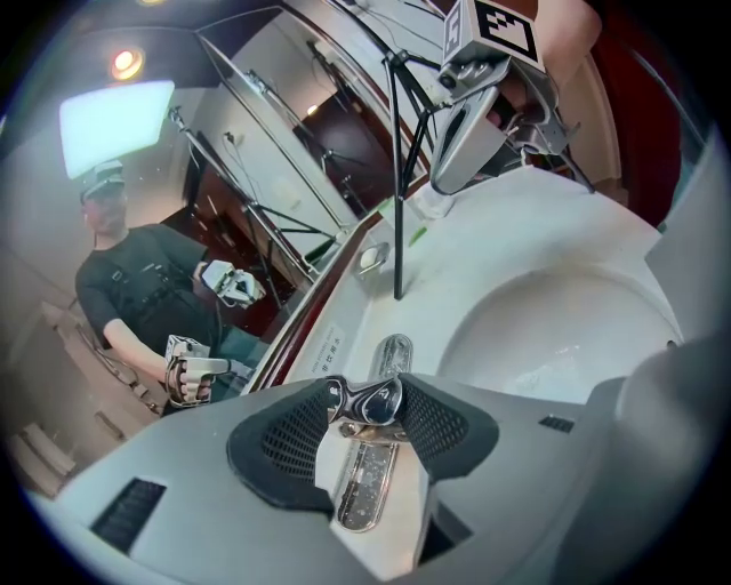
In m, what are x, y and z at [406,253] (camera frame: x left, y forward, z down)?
(-0.126, 0.486, -0.108)

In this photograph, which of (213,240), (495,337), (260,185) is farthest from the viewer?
(213,240)

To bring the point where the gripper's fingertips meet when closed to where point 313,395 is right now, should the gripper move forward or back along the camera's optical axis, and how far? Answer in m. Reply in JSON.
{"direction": "back", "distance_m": 0.021}

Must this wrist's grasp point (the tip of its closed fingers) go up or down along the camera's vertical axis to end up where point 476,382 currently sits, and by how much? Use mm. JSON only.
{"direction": "down", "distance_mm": 61}

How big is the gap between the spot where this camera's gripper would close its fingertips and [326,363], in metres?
0.179

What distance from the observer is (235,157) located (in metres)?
0.653

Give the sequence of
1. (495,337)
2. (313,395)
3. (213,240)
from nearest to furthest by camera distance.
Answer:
(313,395), (495,337), (213,240)

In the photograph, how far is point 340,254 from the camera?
0.373m

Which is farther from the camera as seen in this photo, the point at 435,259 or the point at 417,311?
the point at 435,259

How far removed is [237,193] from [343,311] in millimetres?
603

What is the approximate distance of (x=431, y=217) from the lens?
53.9cm

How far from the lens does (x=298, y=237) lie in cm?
92.5

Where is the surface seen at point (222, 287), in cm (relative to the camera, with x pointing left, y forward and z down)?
(40.8, 41.9, -0.8)

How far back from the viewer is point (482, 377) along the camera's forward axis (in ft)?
0.572

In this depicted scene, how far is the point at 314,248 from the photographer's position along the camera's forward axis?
940mm

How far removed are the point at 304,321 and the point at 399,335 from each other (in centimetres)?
15.6

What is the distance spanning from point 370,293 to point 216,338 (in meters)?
0.668

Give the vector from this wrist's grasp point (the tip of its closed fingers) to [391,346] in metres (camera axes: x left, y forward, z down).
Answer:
(-0.038, 0.161, 0.039)

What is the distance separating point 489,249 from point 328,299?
1.087 ft

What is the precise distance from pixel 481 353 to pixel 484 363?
1.5cm

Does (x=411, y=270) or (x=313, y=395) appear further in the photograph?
(x=411, y=270)

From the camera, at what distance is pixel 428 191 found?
1.710ft

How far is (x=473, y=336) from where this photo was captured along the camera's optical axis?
0.705 feet

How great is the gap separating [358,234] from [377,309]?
0.213 m

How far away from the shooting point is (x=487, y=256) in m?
0.289

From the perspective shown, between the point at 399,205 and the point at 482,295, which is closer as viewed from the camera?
the point at 482,295

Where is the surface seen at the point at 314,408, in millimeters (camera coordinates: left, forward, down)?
(28, 87, 69)
